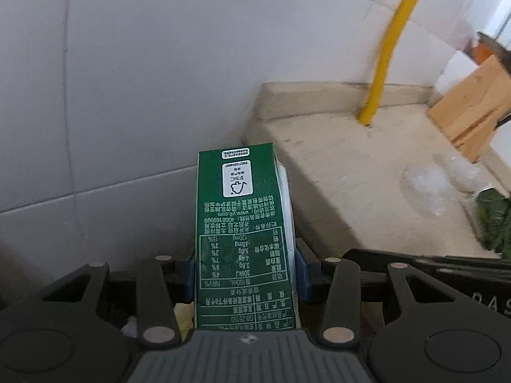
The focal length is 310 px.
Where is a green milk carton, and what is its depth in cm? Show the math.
Position in the image: (241, 229)
Edges: (195, 239), (294, 236)
Span in pixels = √((294 − 195)² + (239 − 236)²) = 99 px
Actual span ≈ 4.2 cm
Depth = focal length × actual span ÷ span in pixels = 310 × 4.2 ÷ 99 = 13.2 cm
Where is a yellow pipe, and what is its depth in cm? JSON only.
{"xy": [402, 23], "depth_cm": 34.5}
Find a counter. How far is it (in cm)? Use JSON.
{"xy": [360, 167], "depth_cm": 35.0}
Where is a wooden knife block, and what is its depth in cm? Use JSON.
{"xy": [479, 106], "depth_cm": 48.1}
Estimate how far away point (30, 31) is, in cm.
14.8
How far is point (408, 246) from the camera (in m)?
0.28
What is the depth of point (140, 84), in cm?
23.8
